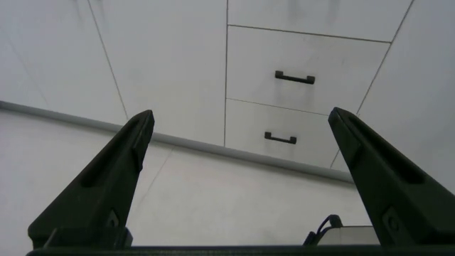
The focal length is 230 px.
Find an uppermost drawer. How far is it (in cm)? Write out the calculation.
Pixel: (312, 14)
Edge pixels: (229, 20), (399, 20)
Apparent size = 399 - 229 = 170 px
Real size ~ 36.9 cm
Distance = focal length * real size / apparent size = 230 * 36.9 / 170 = 49.9 cm
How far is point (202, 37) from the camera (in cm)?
61.8
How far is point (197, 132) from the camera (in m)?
0.844
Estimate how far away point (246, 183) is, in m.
0.858
